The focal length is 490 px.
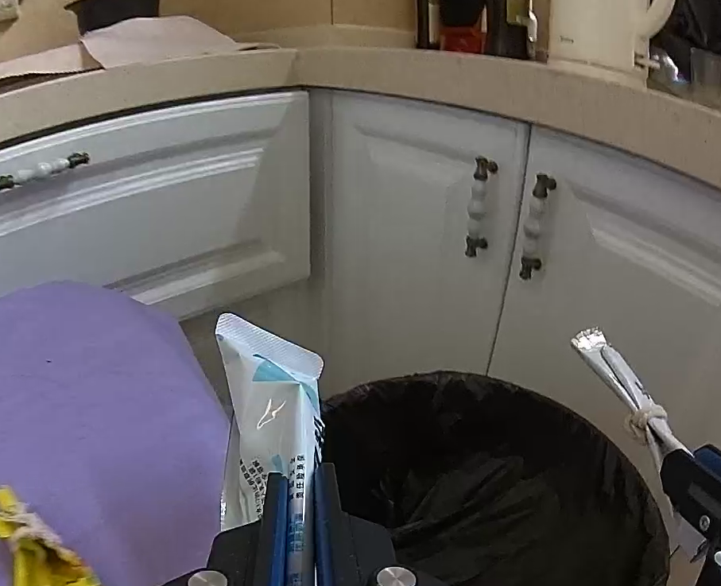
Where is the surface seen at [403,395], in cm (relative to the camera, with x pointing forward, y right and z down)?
(38.6, 3.5, 8.2)

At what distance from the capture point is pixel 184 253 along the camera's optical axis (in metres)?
0.658

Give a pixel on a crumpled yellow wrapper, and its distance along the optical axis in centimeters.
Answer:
(39, 564), 13.0 centimeters

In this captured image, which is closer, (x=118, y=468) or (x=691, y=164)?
(x=118, y=468)

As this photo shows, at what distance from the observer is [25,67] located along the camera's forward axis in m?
0.498

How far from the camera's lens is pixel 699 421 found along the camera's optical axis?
40.0 cm

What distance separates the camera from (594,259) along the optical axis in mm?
468

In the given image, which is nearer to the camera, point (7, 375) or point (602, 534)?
point (7, 375)

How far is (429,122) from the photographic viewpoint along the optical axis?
57.8 cm

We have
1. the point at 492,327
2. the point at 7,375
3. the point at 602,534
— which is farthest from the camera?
the point at 492,327

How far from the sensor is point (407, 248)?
0.681 meters

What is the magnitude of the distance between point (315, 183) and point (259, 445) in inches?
26.99

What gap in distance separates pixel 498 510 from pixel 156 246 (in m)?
0.530

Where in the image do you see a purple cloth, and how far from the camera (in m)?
[39,405], 0.226 m

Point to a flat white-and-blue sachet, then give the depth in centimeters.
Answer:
(269,421), 12.9 centimeters

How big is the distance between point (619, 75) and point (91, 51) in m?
0.704

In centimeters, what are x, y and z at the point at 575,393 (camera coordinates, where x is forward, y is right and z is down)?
(52.4, 25.4, 10.8)

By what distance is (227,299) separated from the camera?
0.743 meters

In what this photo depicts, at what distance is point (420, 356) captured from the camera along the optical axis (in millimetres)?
723

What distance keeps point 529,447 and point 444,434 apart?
0.074m
